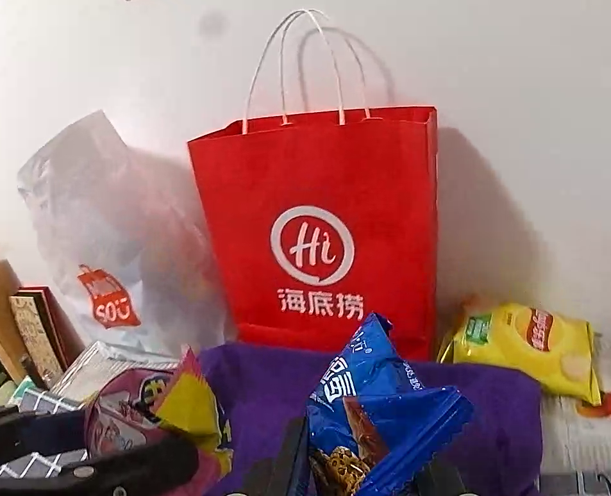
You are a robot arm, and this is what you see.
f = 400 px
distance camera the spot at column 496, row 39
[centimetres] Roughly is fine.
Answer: About 33 cm.
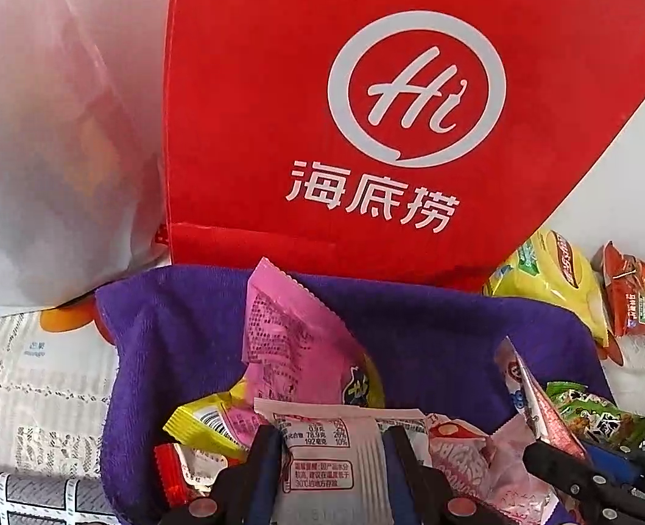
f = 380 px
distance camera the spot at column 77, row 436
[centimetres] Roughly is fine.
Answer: About 15 cm.
